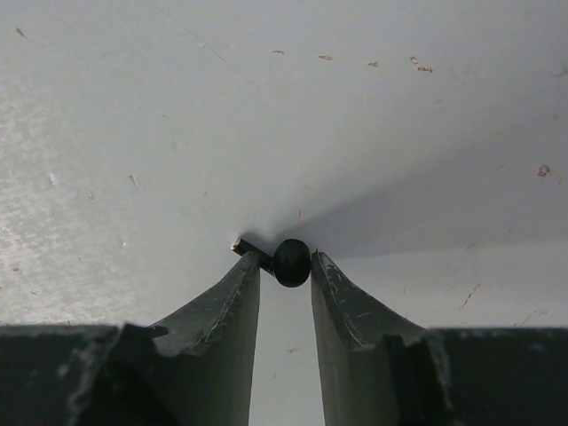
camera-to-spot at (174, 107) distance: 13 cm
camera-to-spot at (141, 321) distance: 18 cm
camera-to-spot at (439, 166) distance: 13 cm
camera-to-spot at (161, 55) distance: 12 cm
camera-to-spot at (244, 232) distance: 15 cm
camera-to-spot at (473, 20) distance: 11 cm
